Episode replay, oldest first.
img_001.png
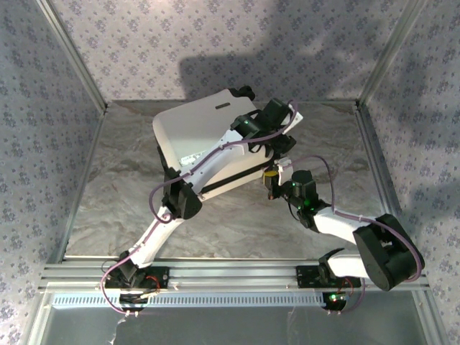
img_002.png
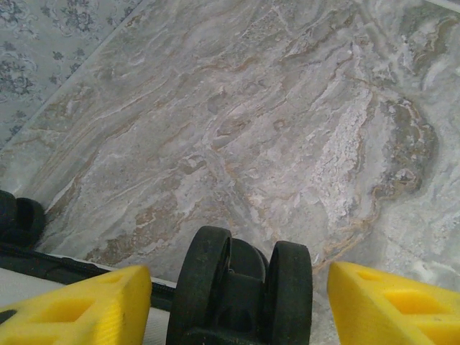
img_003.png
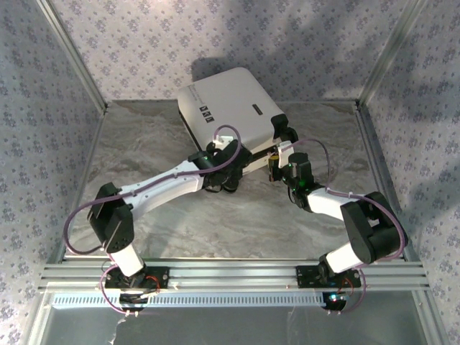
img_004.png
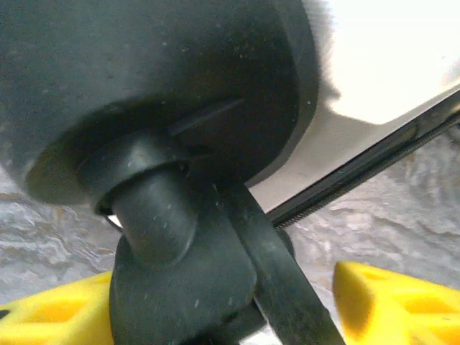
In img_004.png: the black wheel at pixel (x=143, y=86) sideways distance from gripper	1.9 centimeters left
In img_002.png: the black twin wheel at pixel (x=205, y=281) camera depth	8.1 centimeters
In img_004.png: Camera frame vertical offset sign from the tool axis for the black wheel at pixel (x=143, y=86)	Up
